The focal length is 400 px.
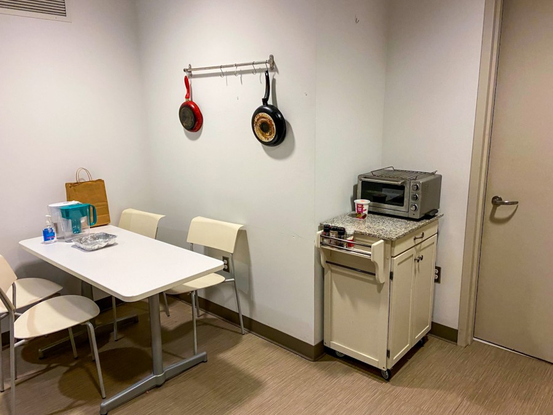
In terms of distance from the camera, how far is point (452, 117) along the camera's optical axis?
247 centimetres

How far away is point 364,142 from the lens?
2643 millimetres

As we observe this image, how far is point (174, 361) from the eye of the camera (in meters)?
2.56

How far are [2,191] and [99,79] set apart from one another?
3.54 feet

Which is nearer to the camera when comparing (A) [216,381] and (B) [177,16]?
(A) [216,381]

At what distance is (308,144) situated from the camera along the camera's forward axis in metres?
2.29

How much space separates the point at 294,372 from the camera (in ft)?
7.90

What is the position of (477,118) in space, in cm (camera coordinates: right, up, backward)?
(120, 53, -237)

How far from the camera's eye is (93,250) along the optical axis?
2.41 metres

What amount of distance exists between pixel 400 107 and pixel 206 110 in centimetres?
135

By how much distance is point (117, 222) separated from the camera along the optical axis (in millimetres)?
3305

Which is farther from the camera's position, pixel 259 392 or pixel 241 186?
pixel 241 186

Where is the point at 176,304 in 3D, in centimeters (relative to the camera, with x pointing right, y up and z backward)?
(-85, -83, -337)

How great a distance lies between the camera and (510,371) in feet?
7.77

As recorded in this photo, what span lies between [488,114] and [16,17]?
307cm

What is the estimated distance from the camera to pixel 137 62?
3.28 meters

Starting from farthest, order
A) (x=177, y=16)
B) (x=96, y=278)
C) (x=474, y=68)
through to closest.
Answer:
(x=177, y=16) → (x=474, y=68) → (x=96, y=278)

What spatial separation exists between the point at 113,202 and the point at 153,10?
1543mm

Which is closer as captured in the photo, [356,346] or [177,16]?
[356,346]

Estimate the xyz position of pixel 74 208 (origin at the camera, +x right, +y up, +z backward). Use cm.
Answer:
(-136, -1, -265)

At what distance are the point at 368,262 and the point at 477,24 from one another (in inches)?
59.7

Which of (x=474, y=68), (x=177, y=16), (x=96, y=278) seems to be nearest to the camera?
(x=96, y=278)

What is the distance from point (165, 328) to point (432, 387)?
6.11ft
